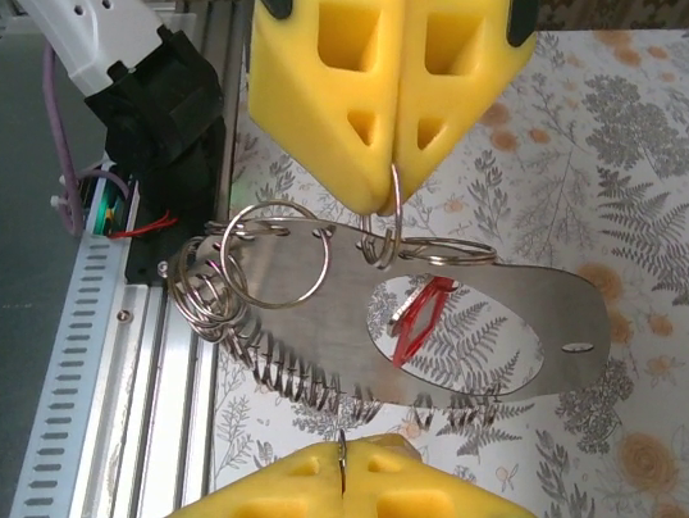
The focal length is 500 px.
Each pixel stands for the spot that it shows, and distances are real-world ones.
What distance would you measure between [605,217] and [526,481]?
0.26m

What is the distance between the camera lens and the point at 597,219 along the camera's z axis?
468 millimetres

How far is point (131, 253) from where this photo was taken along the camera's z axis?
430 millimetres

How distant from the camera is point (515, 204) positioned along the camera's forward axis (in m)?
0.48

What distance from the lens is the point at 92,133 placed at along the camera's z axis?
0.52 meters

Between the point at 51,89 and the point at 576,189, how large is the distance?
45.2cm

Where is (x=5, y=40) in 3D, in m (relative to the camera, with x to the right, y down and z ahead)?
(-0.404, -0.261, 0.592)

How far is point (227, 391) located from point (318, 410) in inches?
2.77

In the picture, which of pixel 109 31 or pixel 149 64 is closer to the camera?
pixel 109 31

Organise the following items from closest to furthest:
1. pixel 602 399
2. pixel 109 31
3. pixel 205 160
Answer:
1. pixel 109 31
2. pixel 602 399
3. pixel 205 160

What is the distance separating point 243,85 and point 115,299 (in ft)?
0.92

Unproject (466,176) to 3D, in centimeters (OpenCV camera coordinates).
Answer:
(11.9, -8.0, 49.4)

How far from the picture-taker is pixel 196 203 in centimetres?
44.2

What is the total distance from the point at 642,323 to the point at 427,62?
1.311 feet

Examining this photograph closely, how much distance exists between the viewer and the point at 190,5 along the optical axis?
0.64 meters

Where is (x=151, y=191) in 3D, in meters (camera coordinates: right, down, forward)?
(-0.163, -0.057, 0.421)

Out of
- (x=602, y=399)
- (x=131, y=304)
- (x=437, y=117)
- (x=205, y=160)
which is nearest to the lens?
(x=437, y=117)

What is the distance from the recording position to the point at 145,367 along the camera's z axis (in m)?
0.38

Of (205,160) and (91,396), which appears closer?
(91,396)

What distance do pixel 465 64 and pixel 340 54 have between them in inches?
0.92

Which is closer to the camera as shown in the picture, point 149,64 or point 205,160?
point 149,64

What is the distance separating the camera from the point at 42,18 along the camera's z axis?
12.60 inches

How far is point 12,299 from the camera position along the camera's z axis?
0.41m
